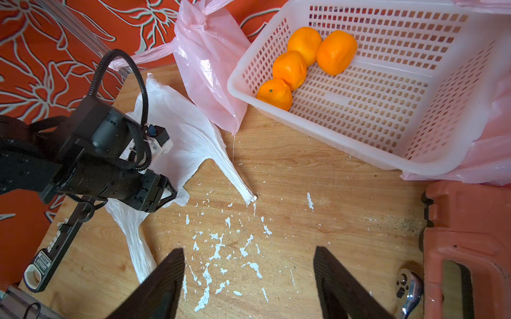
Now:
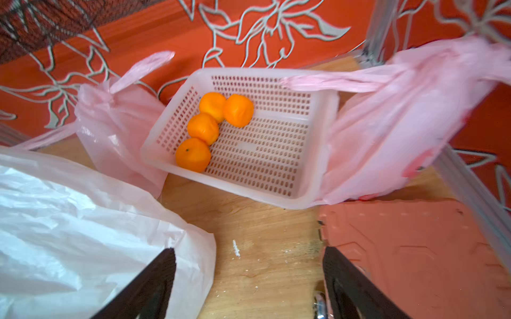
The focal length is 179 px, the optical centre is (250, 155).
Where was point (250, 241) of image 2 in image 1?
[327, 198]
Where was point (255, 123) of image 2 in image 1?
[351, 73]
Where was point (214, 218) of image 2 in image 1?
[288, 167]
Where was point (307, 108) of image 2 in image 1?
[438, 59]
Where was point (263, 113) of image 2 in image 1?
[365, 61]
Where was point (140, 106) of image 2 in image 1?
[229, 35]
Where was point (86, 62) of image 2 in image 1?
out of view
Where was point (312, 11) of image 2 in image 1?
out of view
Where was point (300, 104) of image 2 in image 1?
[427, 53]
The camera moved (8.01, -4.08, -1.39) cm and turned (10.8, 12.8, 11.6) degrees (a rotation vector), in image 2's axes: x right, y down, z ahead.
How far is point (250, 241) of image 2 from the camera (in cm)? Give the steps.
Same point in image 1: (327, 198)
Lens distortion: small, but non-square pixels can throw off triangulation
Estimated depth ≈ 32.9 cm
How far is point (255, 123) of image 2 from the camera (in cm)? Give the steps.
Same point in image 1: (351, 73)
Lens distortion: small, but non-square pixels can throw off triangulation
Estimated depth ≈ 45.7 cm
